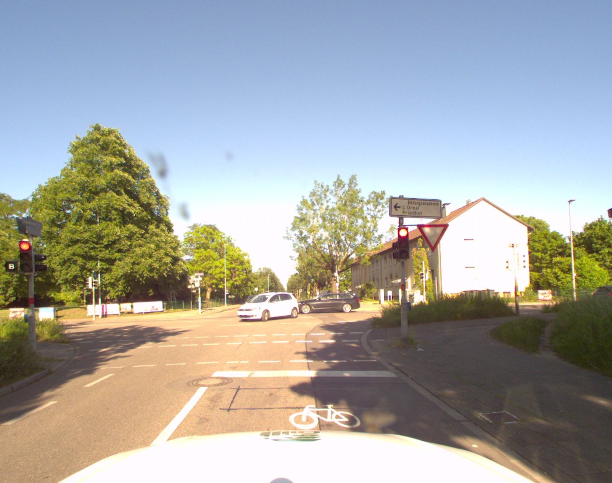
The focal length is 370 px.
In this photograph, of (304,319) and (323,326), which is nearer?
(323,326)

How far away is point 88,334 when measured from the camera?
51.0 ft

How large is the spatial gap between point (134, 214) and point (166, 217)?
38.3 ft

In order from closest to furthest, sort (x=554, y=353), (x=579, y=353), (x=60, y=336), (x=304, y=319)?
(x=579, y=353), (x=554, y=353), (x=60, y=336), (x=304, y=319)

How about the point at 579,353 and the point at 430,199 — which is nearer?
the point at 579,353

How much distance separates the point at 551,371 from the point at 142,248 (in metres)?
27.6

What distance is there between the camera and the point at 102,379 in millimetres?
6524

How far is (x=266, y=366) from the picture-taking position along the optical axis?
727 cm

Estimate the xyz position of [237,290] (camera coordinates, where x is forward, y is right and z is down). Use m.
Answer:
(64.86, -12.32, 8.65)

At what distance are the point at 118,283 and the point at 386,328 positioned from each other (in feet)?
76.9

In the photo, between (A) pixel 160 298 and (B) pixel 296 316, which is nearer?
(B) pixel 296 316

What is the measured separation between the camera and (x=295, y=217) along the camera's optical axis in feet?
130

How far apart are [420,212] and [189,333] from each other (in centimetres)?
961

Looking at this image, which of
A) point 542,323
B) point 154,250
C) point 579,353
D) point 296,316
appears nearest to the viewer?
point 579,353

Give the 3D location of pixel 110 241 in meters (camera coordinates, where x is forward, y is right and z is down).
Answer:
(29.10, -15.80, 0.07)

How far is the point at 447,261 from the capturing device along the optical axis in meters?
37.5

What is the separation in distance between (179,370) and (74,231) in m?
26.2

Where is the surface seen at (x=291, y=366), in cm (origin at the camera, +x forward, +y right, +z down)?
(724, -31, 251)

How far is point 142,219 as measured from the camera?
34855 mm

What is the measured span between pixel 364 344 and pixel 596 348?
5252 millimetres

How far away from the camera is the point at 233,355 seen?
8632 millimetres

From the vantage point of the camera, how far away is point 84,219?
95.1 ft

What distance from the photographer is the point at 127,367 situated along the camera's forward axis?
24.9ft
